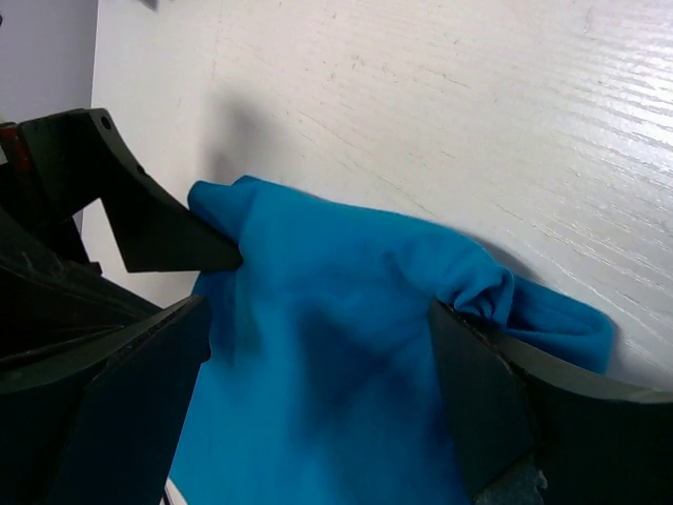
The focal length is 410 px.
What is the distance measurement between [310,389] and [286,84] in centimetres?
15.9

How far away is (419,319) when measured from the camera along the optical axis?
0.15 meters

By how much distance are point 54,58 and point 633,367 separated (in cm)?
72.5

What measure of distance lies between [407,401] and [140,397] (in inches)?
3.61

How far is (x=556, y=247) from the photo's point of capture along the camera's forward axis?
12.4cm

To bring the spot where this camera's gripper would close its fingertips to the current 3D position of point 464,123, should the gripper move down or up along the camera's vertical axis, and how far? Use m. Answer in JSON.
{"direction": "up", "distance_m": 0.064}

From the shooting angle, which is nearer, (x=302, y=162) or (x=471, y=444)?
(x=471, y=444)

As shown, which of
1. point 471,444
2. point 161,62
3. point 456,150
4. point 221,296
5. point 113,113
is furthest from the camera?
point 113,113

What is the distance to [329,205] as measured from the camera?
7.45 inches

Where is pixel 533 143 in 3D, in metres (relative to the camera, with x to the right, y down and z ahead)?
(0.061, -0.036, 0.127)

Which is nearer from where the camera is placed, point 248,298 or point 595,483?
point 595,483

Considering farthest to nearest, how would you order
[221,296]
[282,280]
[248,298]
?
[221,296], [248,298], [282,280]

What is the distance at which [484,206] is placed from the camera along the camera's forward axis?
14.1cm

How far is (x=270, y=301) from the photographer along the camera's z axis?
0.695 ft

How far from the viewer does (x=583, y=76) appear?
116mm

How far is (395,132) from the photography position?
0.552 feet

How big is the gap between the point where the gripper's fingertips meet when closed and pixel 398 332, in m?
0.03

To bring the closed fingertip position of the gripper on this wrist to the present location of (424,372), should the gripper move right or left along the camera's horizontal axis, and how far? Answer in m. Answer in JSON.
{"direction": "right", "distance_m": 0.038}

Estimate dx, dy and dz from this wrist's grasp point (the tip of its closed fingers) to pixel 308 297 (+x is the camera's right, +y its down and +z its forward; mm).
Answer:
(-7, 1, 41)

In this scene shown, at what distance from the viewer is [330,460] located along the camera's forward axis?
171mm

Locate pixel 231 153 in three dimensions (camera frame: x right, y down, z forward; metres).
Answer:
(-0.070, -0.070, 0.272)

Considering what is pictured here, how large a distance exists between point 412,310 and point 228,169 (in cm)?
17.9

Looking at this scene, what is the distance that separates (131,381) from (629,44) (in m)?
0.15

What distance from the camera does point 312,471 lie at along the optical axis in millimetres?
177

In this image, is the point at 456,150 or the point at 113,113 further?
the point at 113,113

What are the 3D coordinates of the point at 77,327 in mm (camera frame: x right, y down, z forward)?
(-106, 28, 166)

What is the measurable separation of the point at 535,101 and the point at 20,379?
5.78 inches
